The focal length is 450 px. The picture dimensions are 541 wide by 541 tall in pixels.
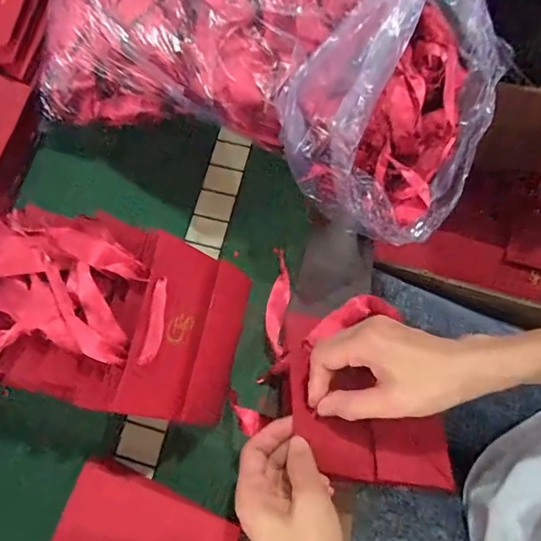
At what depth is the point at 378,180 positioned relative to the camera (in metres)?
0.448

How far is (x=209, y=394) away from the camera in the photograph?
0.384 metres

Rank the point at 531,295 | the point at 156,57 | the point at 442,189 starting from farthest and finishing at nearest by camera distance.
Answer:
the point at 531,295, the point at 442,189, the point at 156,57

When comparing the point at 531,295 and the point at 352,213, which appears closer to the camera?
the point at 352,213

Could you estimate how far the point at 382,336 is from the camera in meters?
0.347

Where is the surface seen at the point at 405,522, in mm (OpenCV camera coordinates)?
(126, 237, 453)

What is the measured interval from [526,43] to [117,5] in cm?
68.6

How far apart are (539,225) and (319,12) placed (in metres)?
0.735

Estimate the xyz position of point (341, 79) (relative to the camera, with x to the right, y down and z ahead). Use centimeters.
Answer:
(5.6, -15.7, 36.4)

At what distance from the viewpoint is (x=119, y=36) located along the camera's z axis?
385mm

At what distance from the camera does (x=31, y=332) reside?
1.069 ft

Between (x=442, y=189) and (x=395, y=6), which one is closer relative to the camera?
(x=395, y=6)

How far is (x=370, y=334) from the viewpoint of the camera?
34.9 cm

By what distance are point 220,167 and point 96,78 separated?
15.5cm

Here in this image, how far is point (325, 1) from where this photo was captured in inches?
13.76

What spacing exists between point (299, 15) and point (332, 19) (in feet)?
0.110

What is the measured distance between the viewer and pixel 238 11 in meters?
0.330

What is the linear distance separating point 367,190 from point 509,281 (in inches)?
24.49

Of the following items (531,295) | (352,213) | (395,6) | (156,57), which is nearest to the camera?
(395,6)

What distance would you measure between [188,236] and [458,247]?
2.106 ft

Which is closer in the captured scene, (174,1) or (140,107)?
(174,1)

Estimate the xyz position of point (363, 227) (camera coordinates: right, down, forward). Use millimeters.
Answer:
(87, -43, 435)

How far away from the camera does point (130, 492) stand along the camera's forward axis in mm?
372
